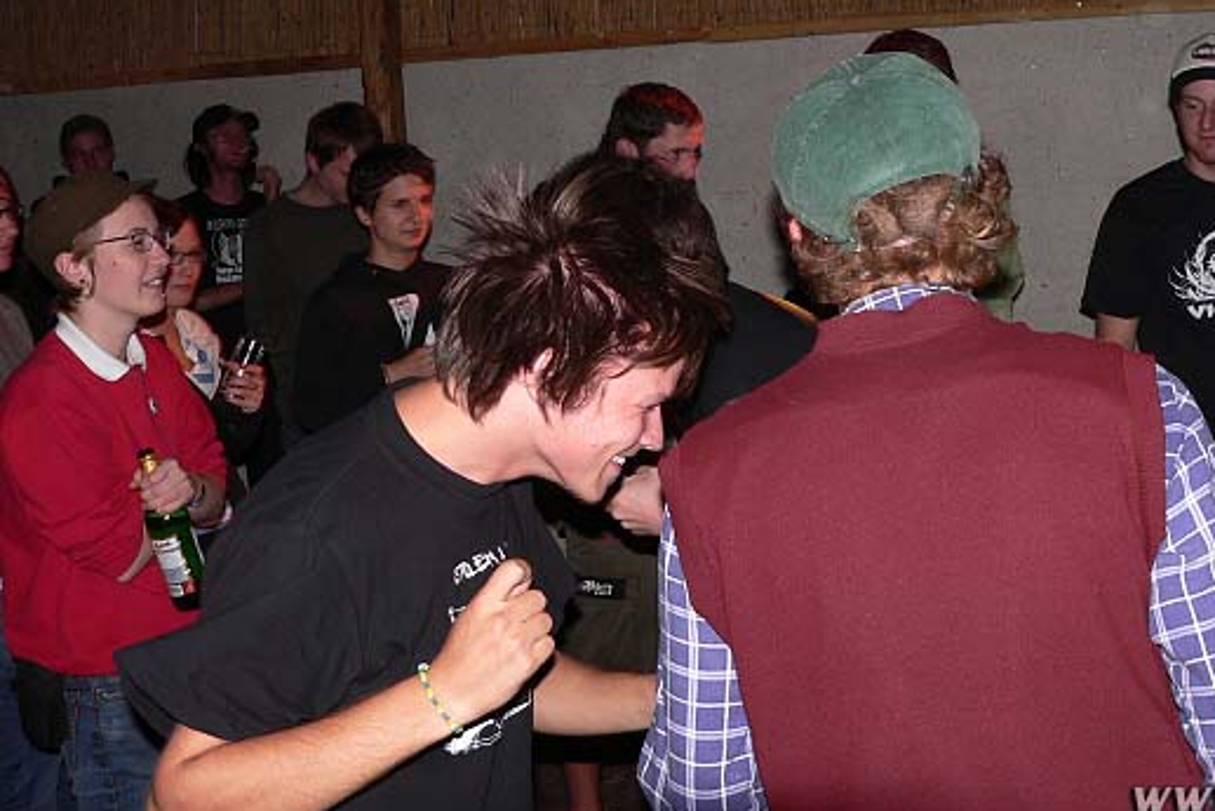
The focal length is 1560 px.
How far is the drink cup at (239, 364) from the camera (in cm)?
305.0
